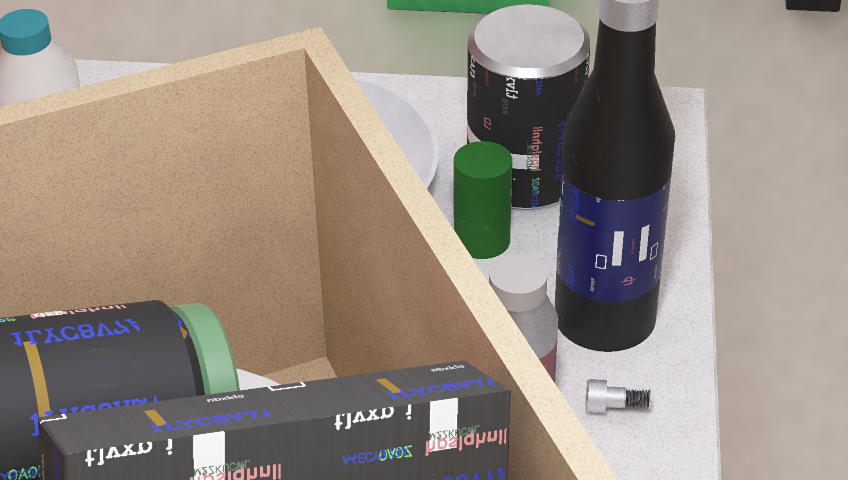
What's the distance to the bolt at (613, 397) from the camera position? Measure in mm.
975 mm
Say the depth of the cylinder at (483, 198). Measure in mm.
1048 mm
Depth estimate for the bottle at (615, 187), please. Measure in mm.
937 mm
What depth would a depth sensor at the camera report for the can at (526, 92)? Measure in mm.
1047 mm
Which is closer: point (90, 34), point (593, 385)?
Point (593, 385)
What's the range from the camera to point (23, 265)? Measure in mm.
887 mm
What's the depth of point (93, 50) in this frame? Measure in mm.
2492 mm
